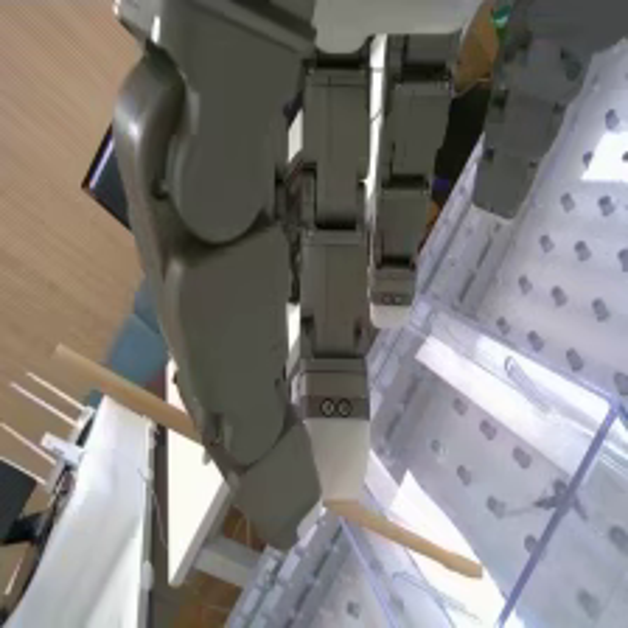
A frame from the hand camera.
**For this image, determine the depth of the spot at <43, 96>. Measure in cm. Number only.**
211

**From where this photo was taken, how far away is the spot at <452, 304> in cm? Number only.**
30

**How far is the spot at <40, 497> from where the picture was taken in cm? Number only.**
243

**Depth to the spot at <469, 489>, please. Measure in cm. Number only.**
20

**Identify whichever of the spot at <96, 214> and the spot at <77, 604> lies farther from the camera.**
spot at <96, 214>

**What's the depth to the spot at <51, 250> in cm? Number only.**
225

